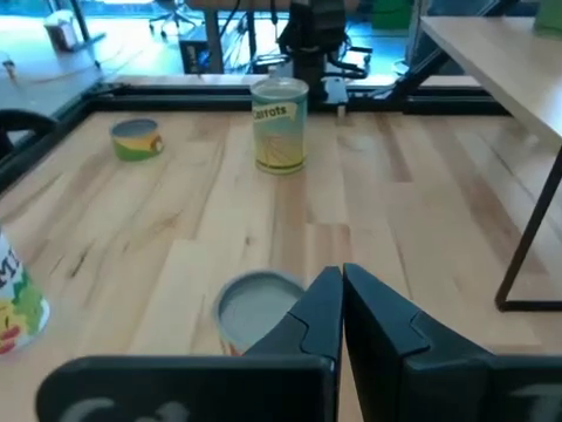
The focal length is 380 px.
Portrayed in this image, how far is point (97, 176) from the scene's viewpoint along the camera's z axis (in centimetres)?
48.5

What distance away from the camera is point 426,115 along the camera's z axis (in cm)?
61.1

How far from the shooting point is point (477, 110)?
0.606 meters

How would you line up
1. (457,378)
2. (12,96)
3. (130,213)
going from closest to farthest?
(457,378), (130,213), (12,96)

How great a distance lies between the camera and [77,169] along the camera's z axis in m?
0.499

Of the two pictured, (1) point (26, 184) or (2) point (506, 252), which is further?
(1) point (26, 184)

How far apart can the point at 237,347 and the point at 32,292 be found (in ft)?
0.581

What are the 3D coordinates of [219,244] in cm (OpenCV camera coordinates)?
(-6.0, 3.3, 37.6)

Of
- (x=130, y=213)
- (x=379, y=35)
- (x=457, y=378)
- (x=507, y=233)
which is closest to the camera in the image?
(x=457, y=378)

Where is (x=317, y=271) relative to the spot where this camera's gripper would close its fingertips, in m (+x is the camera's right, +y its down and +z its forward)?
(0.017, 0.034, 0.234)

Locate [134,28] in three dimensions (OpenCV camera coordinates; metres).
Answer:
(-1.625, -2.021, 4.314)

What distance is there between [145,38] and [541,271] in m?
4.477

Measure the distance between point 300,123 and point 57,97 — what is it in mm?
3191

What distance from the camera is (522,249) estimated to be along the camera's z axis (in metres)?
0.265

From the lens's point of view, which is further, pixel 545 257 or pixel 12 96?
pixel 12 96

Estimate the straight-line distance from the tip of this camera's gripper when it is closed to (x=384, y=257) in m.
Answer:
0.260

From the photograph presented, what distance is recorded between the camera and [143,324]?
11.98 inches

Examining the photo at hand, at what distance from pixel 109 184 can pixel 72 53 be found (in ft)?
13.448

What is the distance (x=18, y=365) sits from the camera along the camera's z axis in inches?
11.04

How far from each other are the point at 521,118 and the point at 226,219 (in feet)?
0.929

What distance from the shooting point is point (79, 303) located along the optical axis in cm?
32.4

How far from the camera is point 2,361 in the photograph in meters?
0.284

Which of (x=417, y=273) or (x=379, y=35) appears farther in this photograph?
(x=379, y=35)

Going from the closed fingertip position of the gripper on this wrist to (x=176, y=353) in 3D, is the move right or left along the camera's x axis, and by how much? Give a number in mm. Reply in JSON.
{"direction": "left", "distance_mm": 94}

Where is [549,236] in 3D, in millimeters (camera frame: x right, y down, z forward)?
(274, 26, 367)

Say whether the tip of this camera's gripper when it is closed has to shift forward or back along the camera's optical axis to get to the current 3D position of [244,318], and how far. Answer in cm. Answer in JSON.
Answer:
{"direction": "forward", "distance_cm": 13.6}

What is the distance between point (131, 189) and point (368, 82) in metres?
0.445
